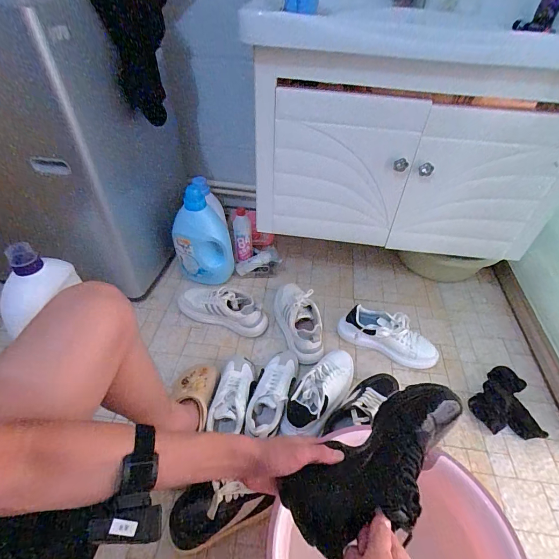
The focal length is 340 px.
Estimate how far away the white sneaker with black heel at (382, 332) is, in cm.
97.3
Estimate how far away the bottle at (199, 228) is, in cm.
109.3
